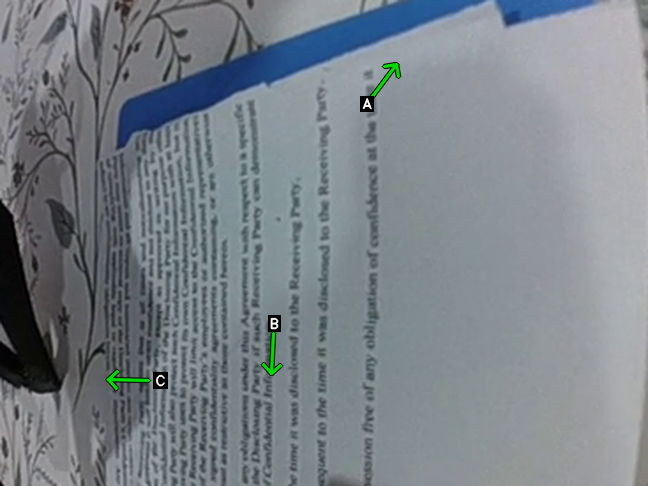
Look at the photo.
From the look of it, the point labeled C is 195 millimetres from the camera.
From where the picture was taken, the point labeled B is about 140 millimetres away.
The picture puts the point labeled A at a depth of 122 millimetres.
